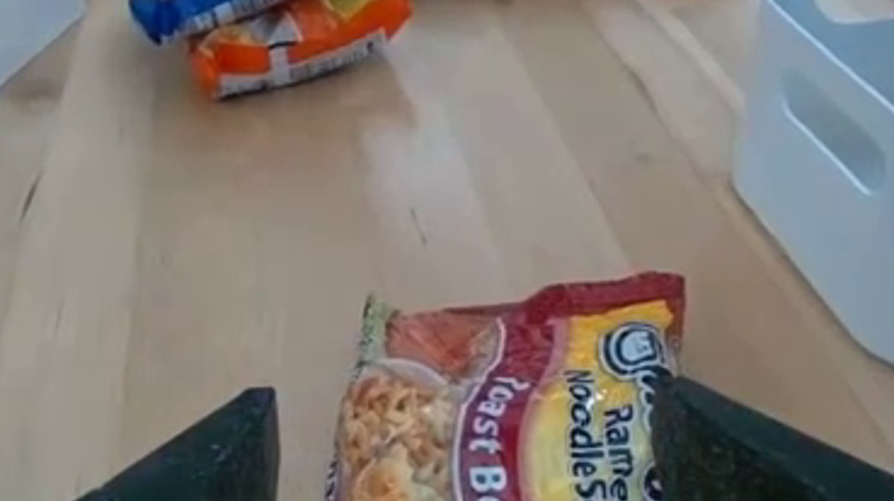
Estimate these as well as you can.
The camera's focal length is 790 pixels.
The arm's lateral step to align the jaws with the red Roast Beef packet seen at <505, 497> is 0.7 inches right.
The forward distance from the fingertips along the tool axis to the red Roast Beef packet seen at <505, 497> is 2.7 inches.
